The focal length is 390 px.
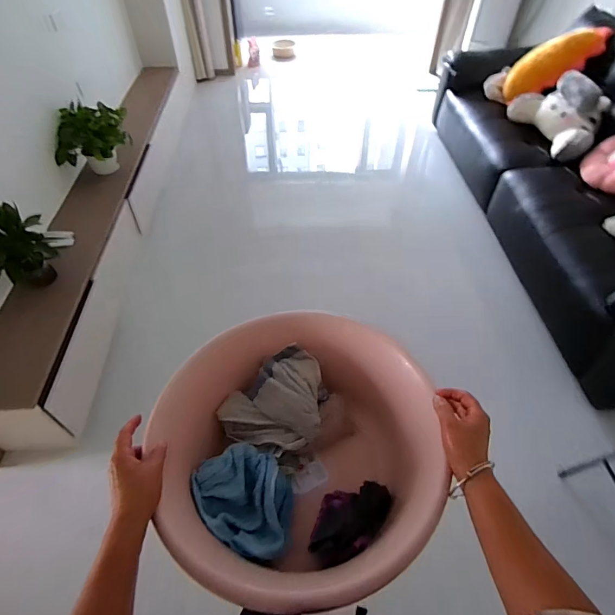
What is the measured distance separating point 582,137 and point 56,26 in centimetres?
276.4

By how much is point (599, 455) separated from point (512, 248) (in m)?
1.098

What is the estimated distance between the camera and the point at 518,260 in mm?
2010

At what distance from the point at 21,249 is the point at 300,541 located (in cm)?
153.9

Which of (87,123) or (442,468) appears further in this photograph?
(87,123)

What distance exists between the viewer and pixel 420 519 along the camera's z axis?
0.482m

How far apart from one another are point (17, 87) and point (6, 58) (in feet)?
0.343

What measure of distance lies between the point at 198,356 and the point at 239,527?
268 millimetres

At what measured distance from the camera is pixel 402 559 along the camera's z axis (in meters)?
0.457

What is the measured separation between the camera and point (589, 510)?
134.8cm

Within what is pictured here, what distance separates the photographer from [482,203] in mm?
2363

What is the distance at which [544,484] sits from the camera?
1494mm

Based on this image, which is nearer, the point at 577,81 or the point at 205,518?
the point at 205,518

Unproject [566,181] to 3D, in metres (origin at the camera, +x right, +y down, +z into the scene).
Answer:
(1.334, -0.649, 2.015)

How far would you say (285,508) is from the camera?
0.611 meters

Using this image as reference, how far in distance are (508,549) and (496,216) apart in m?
2.131

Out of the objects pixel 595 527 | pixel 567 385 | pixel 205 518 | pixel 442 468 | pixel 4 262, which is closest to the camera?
pixel 442 468

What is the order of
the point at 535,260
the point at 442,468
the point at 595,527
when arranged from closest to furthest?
1. the point at 442,468
2. the point at 595,527
3. the point at 535,260

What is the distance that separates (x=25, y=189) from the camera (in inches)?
68.04

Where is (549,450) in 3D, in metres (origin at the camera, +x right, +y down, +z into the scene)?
(0.939, 0.554, 1.517)

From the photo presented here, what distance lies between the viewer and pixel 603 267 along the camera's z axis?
5.468ft

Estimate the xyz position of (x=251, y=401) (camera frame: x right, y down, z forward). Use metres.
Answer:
(-0.099, 0.165, 0.691)
